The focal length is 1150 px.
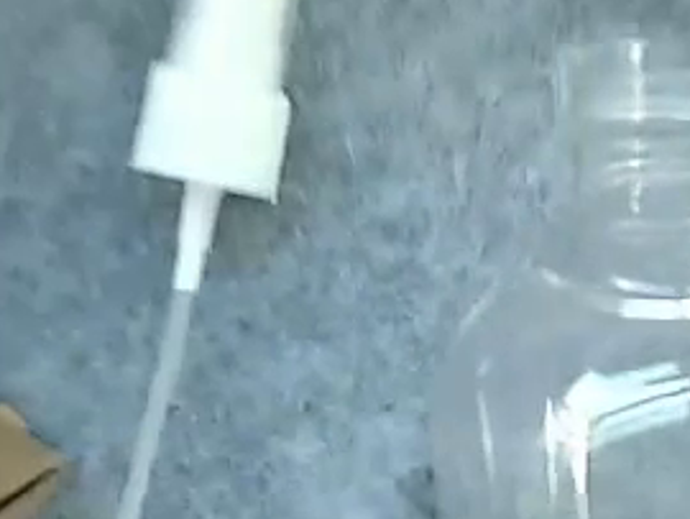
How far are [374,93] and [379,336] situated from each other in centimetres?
4.2

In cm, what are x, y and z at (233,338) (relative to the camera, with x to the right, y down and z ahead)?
(-1.9, 1.4, 20.6)

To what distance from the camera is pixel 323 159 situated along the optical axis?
201mm

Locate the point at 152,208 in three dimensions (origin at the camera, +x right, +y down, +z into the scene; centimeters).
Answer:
(-3.3, -0.9, 20.6)

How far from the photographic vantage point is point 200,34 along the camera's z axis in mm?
184

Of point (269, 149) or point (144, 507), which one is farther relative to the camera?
point (144, 507)

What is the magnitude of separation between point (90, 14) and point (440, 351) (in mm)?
81

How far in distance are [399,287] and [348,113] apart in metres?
0.031

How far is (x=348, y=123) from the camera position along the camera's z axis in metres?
0.199

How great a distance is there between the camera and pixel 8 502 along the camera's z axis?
0.188 meters

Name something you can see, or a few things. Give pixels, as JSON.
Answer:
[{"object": "clear bottle", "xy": [668, 407]}]

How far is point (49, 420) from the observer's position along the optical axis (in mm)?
212

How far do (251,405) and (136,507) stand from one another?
2.8cm

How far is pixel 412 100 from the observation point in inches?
7.77

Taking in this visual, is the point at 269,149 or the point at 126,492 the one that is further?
the point at 126,492

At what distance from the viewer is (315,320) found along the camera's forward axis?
20.4 cm

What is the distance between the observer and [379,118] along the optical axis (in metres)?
0.199

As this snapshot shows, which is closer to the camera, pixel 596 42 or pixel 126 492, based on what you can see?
pixel 596 42
